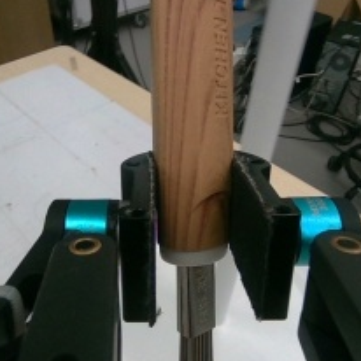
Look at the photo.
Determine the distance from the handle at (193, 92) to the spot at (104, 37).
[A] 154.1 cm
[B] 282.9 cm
[A] 154.1 cm
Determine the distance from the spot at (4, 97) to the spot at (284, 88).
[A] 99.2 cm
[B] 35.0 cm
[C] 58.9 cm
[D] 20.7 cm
[C] 58.9 cm
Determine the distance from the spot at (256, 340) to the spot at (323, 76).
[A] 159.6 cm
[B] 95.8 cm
[A] 159.6 cm
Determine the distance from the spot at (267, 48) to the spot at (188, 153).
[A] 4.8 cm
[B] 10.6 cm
[B] 10.6 cm
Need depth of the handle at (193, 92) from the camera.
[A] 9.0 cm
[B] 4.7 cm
[A] 9.0 cm
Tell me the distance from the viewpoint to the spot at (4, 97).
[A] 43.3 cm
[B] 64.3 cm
[B] 64.3 cm
